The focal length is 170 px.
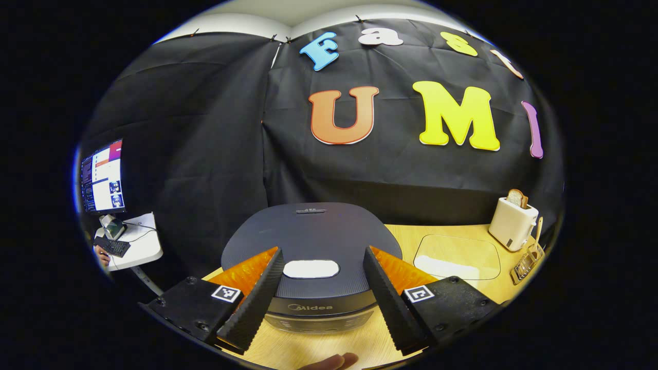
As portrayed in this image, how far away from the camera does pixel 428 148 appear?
47.7 cm

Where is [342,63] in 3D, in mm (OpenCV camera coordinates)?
(65, -665, 560)

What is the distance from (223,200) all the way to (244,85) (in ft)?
2.316

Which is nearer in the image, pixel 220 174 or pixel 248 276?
pixel 248 276

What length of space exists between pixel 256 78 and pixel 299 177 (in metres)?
0.707

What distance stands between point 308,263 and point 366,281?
0.054 meters

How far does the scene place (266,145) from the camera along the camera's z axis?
2.447 ft

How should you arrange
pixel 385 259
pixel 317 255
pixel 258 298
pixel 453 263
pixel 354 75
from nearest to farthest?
pixel 258 298
pixel 385 259
pixel 317 255
pixel 453 263
pixel 354 75

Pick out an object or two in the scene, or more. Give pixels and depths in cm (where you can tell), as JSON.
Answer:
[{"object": "dark-lidded rice cooker", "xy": [308, 236], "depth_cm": 17.6}, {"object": "white oval lid button", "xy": [311, 269], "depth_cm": 12.4}, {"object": "monitor", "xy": [103, 177]}, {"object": "rice tub", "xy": [456, 257], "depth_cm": 30.4}]

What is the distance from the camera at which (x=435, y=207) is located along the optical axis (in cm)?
51.2

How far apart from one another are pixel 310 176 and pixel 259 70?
0.792m

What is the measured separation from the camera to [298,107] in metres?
0.666

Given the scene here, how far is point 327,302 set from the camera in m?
0.097

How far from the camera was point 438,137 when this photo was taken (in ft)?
1.468

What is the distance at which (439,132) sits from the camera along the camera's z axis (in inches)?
17.36

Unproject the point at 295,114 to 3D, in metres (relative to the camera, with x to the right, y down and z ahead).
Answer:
(-0.149, -0.373, 0.669)

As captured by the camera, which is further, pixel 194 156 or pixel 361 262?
pixel 194 156

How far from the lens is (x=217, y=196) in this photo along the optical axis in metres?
0.660
